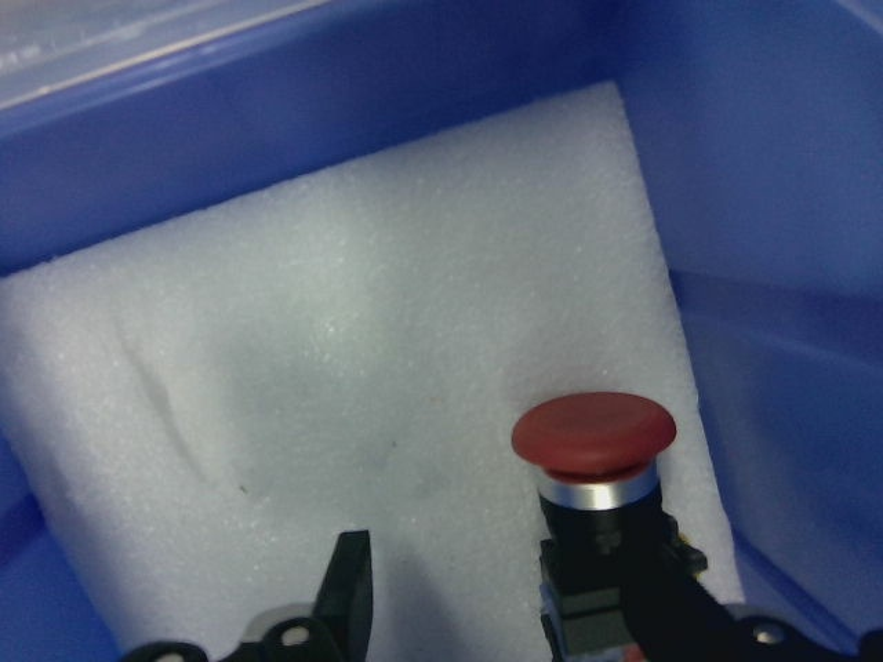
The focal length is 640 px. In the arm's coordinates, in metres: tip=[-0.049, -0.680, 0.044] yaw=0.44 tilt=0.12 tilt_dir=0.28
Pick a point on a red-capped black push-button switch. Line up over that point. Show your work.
Red-capped black push-button switch: at (596, 498)
Where the gripper would land: (483, 534)
Gap right in the picture: about 0.021 m
Gap up in the picture: about 0.021 m
Picture right, in the arm's axes = (cos(yaw), sin(yaw)) = (cos(0.44), sin(0.44)) = (0.905, 0.426)
Picture up, in the arm's axes = (-sin(yaw), cos(yaw)) = (-0.426, 0.905)
Move = gap right * picture right + gap up * picture up = 0.021 * (0.905, 0.426) + 0.021 * (-0.426, 0.905) = (0.010, 0.028) m
Goal = tip + move = (-0.049, -0.680) + (0.010, 0.028) = (-0.039, -0.652) m
Distance to move = sqrt(0.010^2 + 0.028^2) = 0.030 m
Lined up before moving (within 0.02 m)? 0.030 >= 0.02, so no
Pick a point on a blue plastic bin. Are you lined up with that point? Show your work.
Blue plastic bin: at (773, 166)
Where the gripper would land: (483, 534)
Gap right in the picture: about 0.044 m
Gap up in the picture: about 0.091 m
Picture right, in the arm's axes = (cos(yaw), sin(yaw)) = (cos(0.44), sin(0.44)) = (0.905, 0.426)
Picture up, in the arm's axes = (-sin(yaw), cos(yaw)) = (-0.426, 0.905)
Move = gap right * picture right + gap up * picture up = 0.044 * (0.905, 0.426) + 0.091 * (-0.426, 0.905) = (0.001, 0.101) m
Goal = tip + move = (-0.049, -0.680) + (0.001, 0.101) = (-0.048, -0.579) m
Distance to move = sqrt(0.001^2 + 0.101^2) = 0.101 m
Lined up (within 0.02 m)? 0.101 >= 0.02, so no
